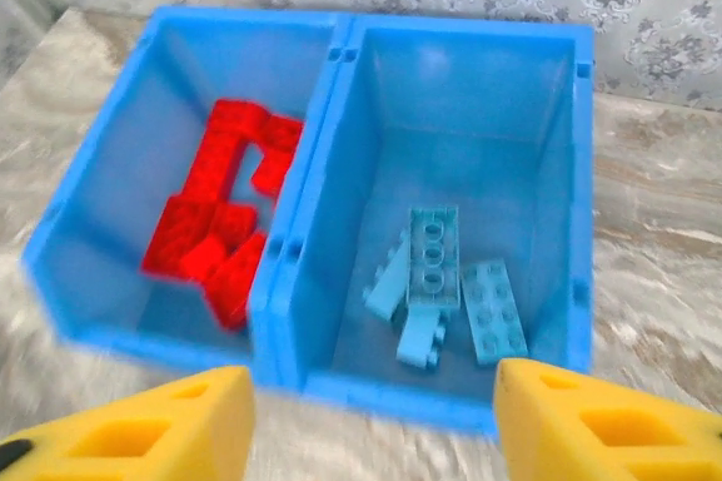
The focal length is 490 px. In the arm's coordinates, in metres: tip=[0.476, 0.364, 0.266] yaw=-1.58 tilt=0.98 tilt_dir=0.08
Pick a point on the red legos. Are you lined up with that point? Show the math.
Red legos: at (223, 229)
Going straight down, the gripper lands at: (427, 452)
Error right in the image ≈ -0.142 m
Error up in the image ≈ 0.154 m
Image right, in the arm's axes = (cos(yaw), sin(yaw)) = (cos(-1.58), sin(-1.58)) = (-0.009, -1.000)
Image up, in the arm's axes = (-sin(yaw), cos(yaw)) = (1.000, -0.009)
Move = error right × image right + error up × image up = -0.142 × (-0.009, -1.000) + 0.154 × (1.000, -0.009) = (0.155, 0.141) m
Goal = tip + move = (0.476, 0.364) + (0.155, 0.141) = (0.631, 0.505) m
Length of the move = √(0.155² + 0.141²) = 0.210 m
Lined up (within 0.02 m)? 0.210 ≥ 0.02, so no
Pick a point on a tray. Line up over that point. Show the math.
Tray: at (342, 29)
Going straight down, the gripper lands at: (427, 452)
Error right in the image ≈ -0.032 m
Error up in the image ≈ 0.245 m
Image right, in the arm's axes = (cos(yaw), sin(yaw)) = (cos(-1.58), sin(-1.58)) = (-0.009, -1.000)
Image up, in the arm's axes = (-sin(yaw), cos(yaw)) = (1.000, -0.009)
Move = error right × image right + error up × image up = -0.032 × (-0.009, -1.000) + 0.245 × (1.000, -0.009) = (0.245, 0.030) m
Goal = tip + move = (0.476, 0.364) + (0.245, 0.030) = (0.721, 0.394) m
Length of the move = √(0.245² + 0.030²) = 0.247 m
Lined up before the move (within 0.02 m)? 0.247 ≥ 0.02, so no
